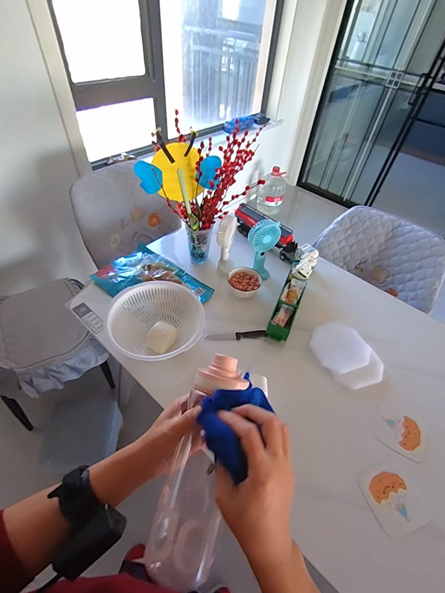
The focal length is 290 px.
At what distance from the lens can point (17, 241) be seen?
136.3cm

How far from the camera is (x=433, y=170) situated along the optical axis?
82.44 inches

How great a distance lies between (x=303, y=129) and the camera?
8.209ft

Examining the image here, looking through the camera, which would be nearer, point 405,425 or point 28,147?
point 405,425

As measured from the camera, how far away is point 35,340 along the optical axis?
3.545 feet

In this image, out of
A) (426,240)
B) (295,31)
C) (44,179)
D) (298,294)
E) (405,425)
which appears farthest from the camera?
(295,31)

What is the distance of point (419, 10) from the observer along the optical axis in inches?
71.14

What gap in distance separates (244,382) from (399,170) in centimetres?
254.1

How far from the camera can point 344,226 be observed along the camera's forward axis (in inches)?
43.37

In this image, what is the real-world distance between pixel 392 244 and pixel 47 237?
155.9 centimetres

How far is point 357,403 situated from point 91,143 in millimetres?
1641

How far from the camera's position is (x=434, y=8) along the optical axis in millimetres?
1743

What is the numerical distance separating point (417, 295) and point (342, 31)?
2122 mm

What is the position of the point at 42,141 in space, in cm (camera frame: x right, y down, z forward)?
(-76.6, -65.7, 121.1)

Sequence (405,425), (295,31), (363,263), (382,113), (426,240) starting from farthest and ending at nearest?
(382,113), (295,31), (363,263), (426,240), (405,425)

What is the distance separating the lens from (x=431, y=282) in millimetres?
965

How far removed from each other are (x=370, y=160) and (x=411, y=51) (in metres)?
0.672

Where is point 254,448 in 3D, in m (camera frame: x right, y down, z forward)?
(0.031, 0.148, 0.279)

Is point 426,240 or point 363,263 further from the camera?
point 363,263

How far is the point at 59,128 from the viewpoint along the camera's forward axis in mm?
1226

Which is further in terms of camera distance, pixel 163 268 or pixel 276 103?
pixel 276 103

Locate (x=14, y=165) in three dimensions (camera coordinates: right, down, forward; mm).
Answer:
(-866, -548, 1188)

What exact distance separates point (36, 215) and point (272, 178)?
166.5cm
